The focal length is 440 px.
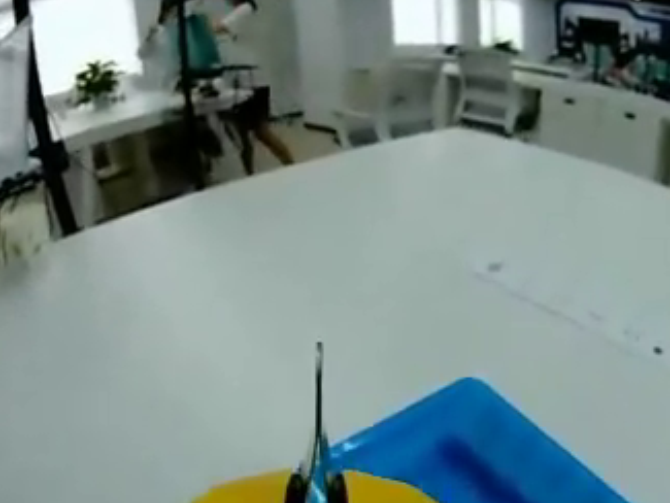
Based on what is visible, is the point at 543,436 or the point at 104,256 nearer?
the point at 543,436

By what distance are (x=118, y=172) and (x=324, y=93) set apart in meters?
2.10

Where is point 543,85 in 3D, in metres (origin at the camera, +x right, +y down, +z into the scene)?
(1.260, -1.001, 2.284)

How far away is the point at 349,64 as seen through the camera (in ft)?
12.79

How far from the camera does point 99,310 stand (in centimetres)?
40.9

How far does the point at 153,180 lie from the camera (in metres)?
2.62

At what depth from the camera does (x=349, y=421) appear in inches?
11.06

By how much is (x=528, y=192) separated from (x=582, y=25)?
5046 mm

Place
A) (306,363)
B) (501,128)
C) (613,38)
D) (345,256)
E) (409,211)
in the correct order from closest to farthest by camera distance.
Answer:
(306,363) → (345,256) → (409,211) → (501,128) → (613,38)

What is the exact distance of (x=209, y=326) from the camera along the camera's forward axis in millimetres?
381

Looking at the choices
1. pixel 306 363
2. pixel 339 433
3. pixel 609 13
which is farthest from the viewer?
pixel 609 13

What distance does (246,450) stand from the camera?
0.853ft

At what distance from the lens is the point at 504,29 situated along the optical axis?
5328 millimetres

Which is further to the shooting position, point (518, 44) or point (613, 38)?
point (518, 44)

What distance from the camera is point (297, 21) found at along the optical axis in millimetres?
3976

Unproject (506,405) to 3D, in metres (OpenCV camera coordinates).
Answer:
(0.096, 0.085, 0.220)

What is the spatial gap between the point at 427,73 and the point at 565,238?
2106 mm

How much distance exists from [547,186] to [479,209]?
18.5 centimetres

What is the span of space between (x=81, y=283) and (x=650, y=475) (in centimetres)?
58.4

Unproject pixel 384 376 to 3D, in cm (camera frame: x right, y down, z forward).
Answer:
(3.8, 9.4, 32.0)

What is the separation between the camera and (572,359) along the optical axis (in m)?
0.32

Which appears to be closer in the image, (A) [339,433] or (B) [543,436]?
(B) [543,436]

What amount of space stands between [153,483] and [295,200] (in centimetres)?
47.3
